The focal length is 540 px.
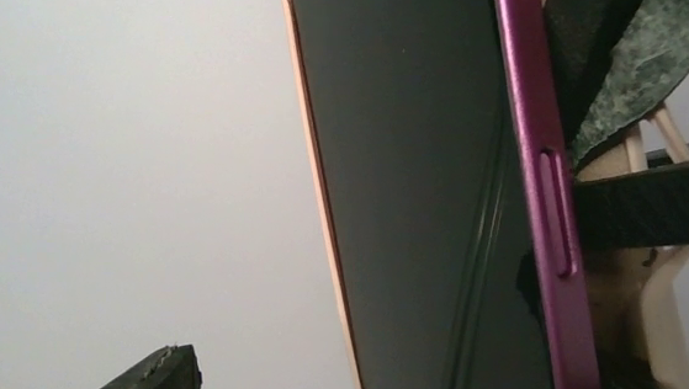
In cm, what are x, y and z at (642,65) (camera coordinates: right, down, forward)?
(4.0, -1.7, 6.9)

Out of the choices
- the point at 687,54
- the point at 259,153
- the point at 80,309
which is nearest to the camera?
the point at 687,54

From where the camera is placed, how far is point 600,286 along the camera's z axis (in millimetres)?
76

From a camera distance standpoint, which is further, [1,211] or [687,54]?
[1,211]

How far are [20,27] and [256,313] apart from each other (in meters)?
0.276

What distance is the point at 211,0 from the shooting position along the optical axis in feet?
1.257

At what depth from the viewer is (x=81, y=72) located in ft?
1.300

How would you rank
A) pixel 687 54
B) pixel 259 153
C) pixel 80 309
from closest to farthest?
pixel 687 54
pixel 259 153
pixel 80 309

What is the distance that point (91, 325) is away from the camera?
436 millimetres

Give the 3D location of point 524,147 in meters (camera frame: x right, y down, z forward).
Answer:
(0.025, -0.006, 0.072)

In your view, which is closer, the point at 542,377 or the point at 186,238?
the point at 542,377

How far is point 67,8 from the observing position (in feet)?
1.273

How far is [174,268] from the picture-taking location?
0.424m

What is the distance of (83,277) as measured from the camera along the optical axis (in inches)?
16.85

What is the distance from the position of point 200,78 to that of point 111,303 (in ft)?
0.634

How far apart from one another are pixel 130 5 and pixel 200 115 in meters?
0.092

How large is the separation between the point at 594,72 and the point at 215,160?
36.0 centimetres

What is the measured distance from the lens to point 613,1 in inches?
2.50

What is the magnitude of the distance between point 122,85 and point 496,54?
377 millimetres

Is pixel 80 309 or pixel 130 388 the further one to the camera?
pixel 80 309

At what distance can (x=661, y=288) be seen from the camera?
7.1 centimetres

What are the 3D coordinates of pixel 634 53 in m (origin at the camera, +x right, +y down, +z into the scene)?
(0.039, -0.019, 0.069)
